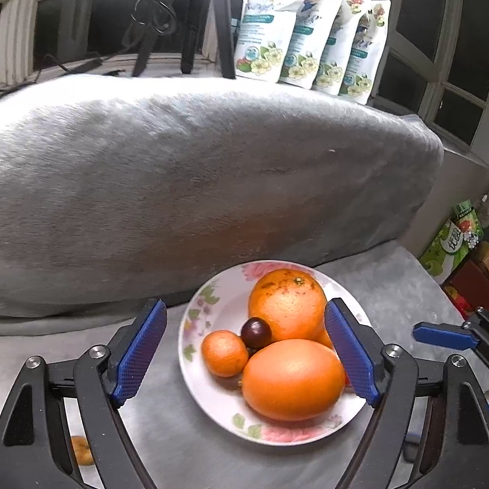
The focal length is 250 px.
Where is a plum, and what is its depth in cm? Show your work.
Position in the image: (257, 333)
Endpoints: (243, 341), (269, 325)
Size in pixels = sqrt((269 - 243)**2 + (341 - 325)**2) = 31 px
Actual size ~ 2.3 cm
Distance from the camera = focal length * actual size / size in pixels = 250 * 2.3 / 31 = 18.5 cm
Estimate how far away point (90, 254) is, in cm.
13.7
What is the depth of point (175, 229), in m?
0.159
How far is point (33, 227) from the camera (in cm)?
10.5
